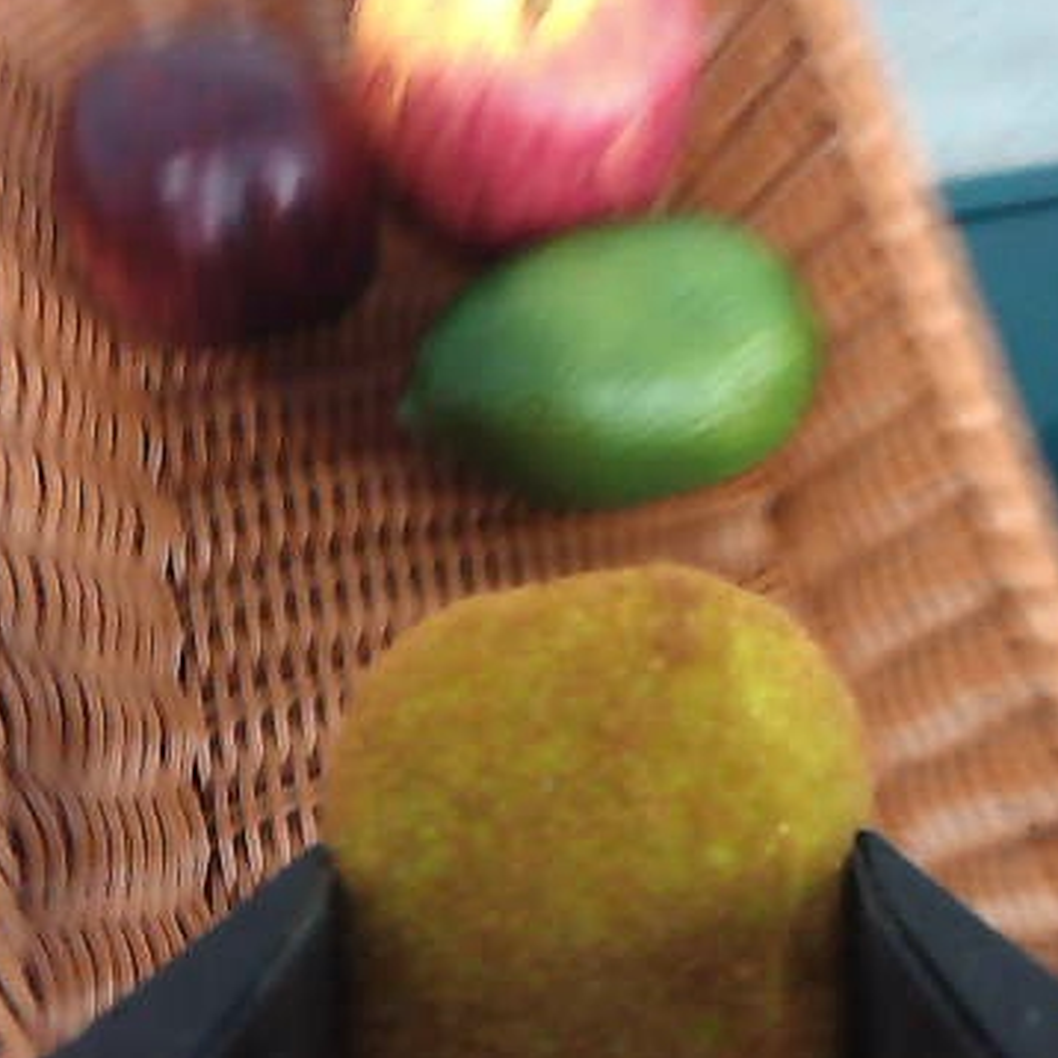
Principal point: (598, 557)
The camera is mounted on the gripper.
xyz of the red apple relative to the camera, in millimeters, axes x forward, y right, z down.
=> (249, -13, -95)
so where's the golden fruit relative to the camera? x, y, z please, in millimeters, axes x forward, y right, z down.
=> (102, 0, 27)
